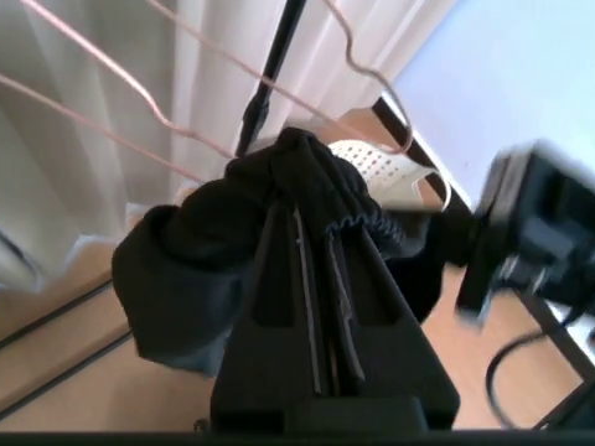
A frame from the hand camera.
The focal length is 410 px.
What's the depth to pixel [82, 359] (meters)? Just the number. 1.103
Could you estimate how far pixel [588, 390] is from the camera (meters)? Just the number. 0.492
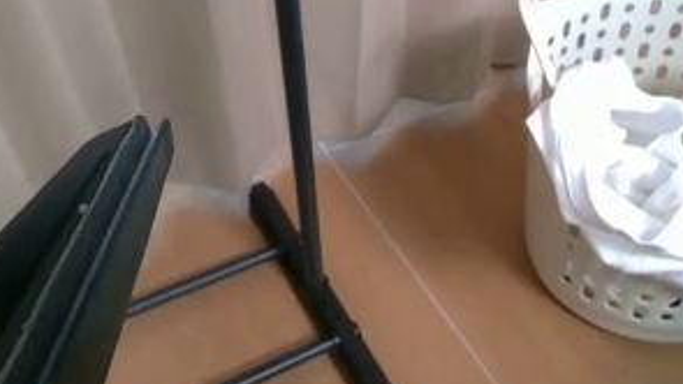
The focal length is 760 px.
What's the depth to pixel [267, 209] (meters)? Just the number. 1.086
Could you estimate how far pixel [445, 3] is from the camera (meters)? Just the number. 1.082
